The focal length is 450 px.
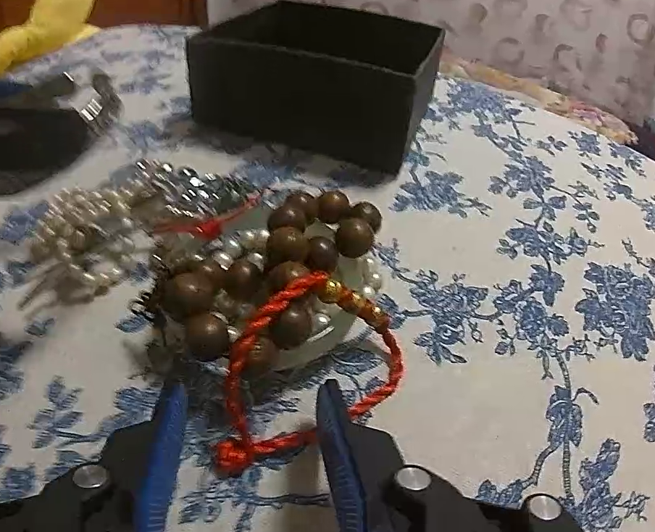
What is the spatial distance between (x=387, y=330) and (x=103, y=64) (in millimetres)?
354

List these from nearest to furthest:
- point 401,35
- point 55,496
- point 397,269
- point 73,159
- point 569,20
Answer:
point 55,496 < point 73,159 < point 397,269 < point 401,35 < point 569,20

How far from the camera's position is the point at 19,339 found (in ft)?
0.45

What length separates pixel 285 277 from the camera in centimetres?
13.0

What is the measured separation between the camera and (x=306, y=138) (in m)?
0.24

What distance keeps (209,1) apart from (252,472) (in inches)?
96.53

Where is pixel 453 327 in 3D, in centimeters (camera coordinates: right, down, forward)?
(4.9, 2.3, 16.6)

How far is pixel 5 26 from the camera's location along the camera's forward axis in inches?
25.60

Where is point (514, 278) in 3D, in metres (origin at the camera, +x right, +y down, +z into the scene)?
(0.084, 0.005, 0.188)

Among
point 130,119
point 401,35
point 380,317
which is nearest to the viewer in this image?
point 380,317

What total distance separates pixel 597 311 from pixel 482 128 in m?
0.16

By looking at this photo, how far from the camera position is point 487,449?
0.431 ft

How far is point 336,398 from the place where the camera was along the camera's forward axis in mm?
112

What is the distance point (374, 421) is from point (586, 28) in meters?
2.18

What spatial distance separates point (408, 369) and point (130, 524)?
109 millimetres

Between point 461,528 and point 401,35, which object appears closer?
point 461,528

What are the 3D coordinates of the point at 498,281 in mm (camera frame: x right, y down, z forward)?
(75, 6, 186)

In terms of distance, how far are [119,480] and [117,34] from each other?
0.49m

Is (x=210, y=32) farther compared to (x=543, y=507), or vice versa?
(x=210, y=32)

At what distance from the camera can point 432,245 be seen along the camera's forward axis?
19.7 cm

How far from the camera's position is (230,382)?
4.47 inches

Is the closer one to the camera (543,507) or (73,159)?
(543,507)

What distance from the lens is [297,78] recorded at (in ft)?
0.69
